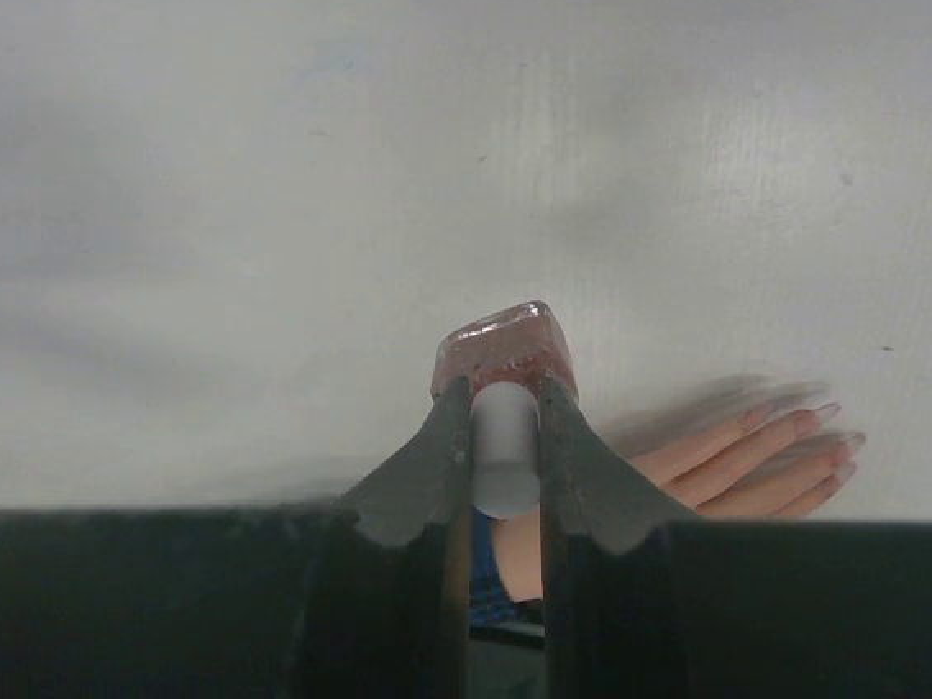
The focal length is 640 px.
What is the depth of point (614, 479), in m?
0.086
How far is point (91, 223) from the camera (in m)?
0.358
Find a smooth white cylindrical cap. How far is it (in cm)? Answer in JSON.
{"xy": [504, 412], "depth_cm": 13.6}
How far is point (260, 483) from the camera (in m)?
0.397
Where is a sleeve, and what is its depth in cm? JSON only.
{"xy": [493, 607], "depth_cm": 32.8}
